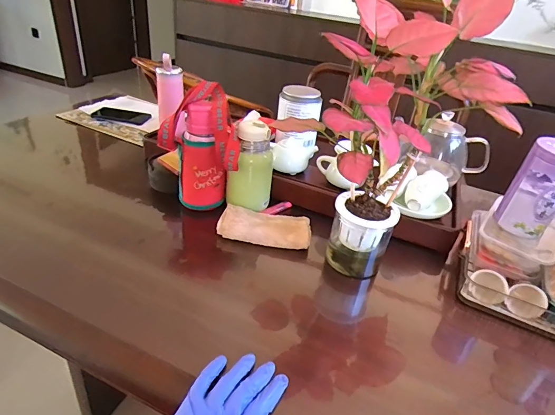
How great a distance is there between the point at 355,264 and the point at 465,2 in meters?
0.42

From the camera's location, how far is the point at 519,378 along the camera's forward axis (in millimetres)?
686

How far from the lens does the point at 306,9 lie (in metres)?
2.38

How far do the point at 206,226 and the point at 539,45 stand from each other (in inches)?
77.29

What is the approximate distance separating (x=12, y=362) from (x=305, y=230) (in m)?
1.46

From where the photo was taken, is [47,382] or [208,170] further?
[47,382]

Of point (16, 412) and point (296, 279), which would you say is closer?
point (296, 279)

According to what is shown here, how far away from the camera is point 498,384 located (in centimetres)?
71.8

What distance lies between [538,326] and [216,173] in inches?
23.73

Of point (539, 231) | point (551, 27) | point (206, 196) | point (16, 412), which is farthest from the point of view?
point (551, 27)

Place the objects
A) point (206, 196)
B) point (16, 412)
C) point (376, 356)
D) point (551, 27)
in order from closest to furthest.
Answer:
point (206, 196), point (376, 356), point (16, 412), point (551, 27)

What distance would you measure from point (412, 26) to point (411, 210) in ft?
1.12

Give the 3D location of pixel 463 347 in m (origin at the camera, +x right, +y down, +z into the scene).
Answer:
(0.398, 0.300, 0.772)

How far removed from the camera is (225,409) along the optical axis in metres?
0.41

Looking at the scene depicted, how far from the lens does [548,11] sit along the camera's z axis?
1.73 meters

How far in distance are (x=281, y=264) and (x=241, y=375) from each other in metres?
0.47

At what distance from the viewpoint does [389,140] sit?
461mm

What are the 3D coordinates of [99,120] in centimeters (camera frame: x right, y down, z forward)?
(-56.5, -27.7, 114.4)

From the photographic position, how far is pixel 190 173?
0.70 meters

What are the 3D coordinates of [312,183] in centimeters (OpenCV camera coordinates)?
(8.0, -5.7, 83.6)

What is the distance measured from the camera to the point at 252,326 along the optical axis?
184.8cm

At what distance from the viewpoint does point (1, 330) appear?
1.39m

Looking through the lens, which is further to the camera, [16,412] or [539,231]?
[16,412]
